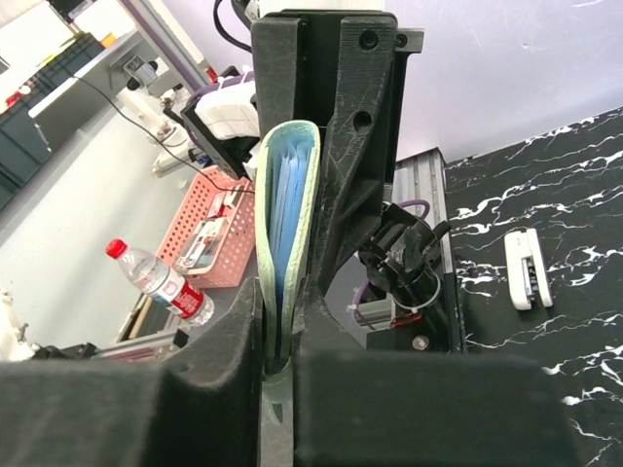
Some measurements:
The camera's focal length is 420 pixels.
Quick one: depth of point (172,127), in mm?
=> 1314mm from the camera.
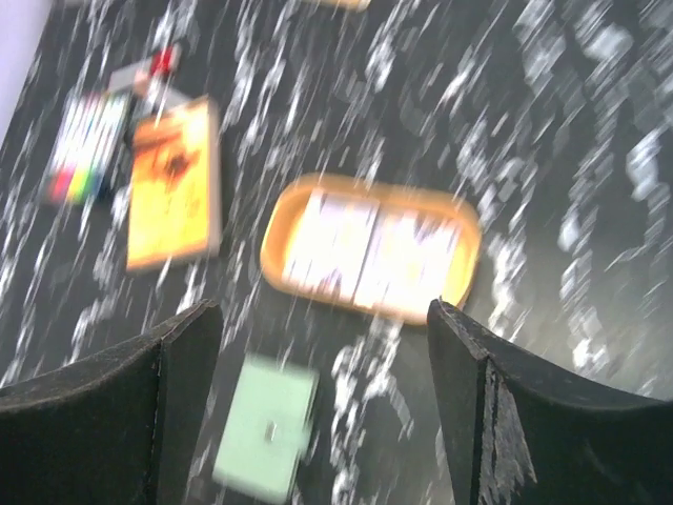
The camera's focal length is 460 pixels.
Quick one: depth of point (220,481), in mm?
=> 418mm from the camera.
